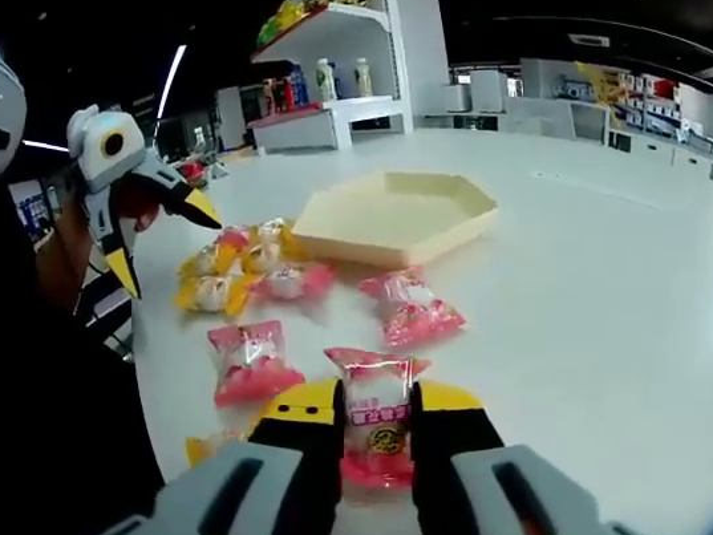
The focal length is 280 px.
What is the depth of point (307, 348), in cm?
16.7
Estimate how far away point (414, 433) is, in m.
0.08
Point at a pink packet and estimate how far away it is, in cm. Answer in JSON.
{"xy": [416, 317], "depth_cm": 16.1}
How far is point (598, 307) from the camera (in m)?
0.15
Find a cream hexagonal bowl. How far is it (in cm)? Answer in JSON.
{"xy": [387, 219], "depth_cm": 31.2}
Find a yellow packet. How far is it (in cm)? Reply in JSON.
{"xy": [225, 295], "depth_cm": 20.3}
